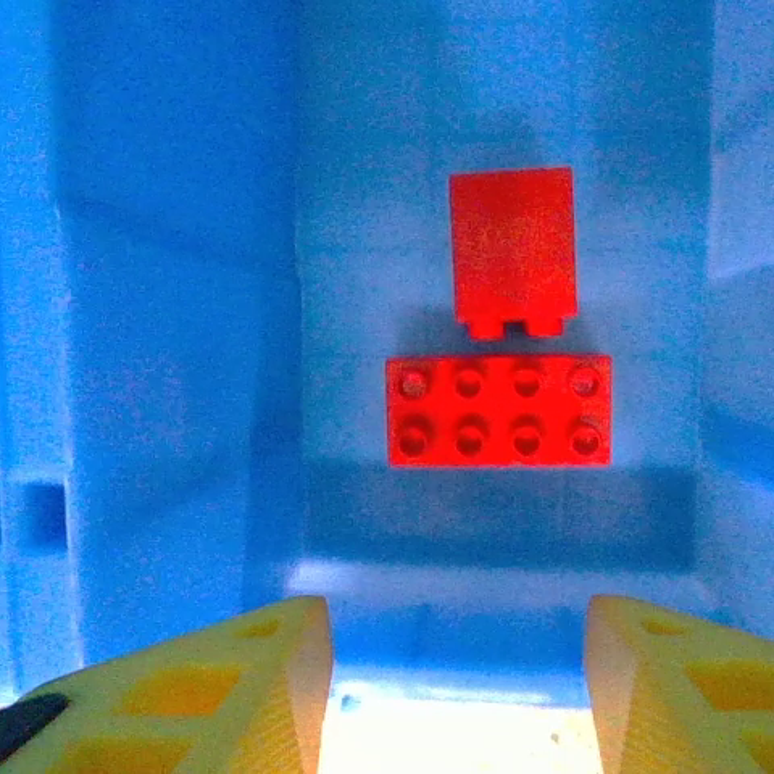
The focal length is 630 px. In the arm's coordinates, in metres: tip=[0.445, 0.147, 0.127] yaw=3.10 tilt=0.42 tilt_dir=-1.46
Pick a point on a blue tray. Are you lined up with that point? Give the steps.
Blue tray: pixel (171, 323)
Spot straight below the gripper: (478, 486)
Gap right in the image ≈ -0.057 m
Gap up in the image ≈ 0.047 m
Image right, in the arm's axes = (cos(yaw), sin(yaw)) = (cos(3.10), sin(3.10)) = (-0.999, 0.042)
Image up, in the arm's axes = (-sin(yaw), cos(yaw)) = (-0.042, -0.999)
Move = gap right · image right + gap up · image up = -0.057 · (-0.999, 0.042) + 0.047 · (-0.042, -0.999) = (0.055, -0.049) m
Goal = tip + move = (0.445, 0.147) + (0.055, -0.049) = (0.500, 0.098) m
Length of the move = √(0.055² + (-0.049)²) = 0.074 m
Lined up (within 0.02 m)? 0.074 ≥ 0.02, so no
